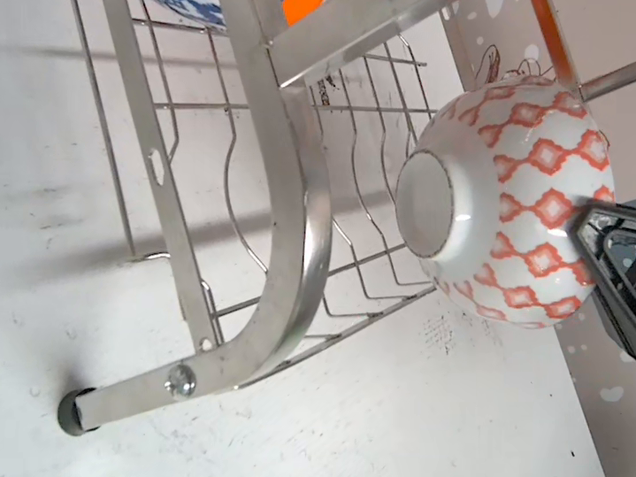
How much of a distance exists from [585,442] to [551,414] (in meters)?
0.079

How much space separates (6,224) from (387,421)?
10.06 inches

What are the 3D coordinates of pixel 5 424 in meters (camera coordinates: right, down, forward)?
(-0.112, 0.062, 0.232)

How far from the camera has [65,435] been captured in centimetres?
24.7

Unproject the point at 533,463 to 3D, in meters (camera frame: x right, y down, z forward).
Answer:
(0.193, 0.184, 0.535)

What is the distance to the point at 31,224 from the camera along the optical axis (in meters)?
0.253

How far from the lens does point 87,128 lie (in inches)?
11.09

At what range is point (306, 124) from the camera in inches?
6.24

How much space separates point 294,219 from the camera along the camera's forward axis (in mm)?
155

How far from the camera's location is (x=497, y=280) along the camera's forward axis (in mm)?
254

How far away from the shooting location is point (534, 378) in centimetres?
58.1

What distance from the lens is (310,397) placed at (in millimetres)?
350

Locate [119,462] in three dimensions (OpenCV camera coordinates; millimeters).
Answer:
(-80, 84, 260)

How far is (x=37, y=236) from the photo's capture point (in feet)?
0.835
